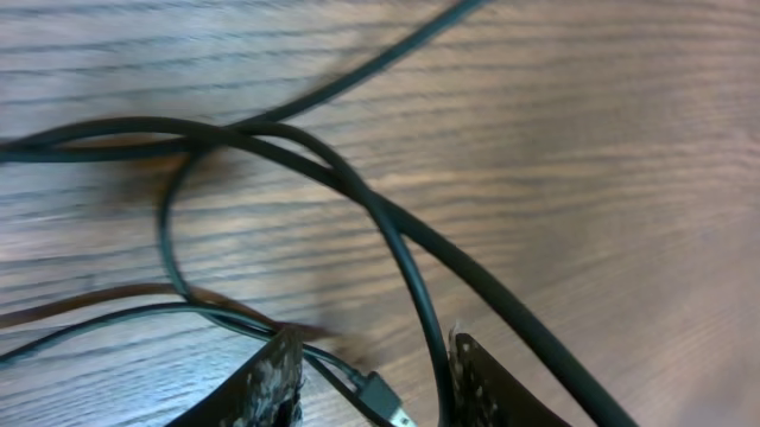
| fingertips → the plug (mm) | 91 |
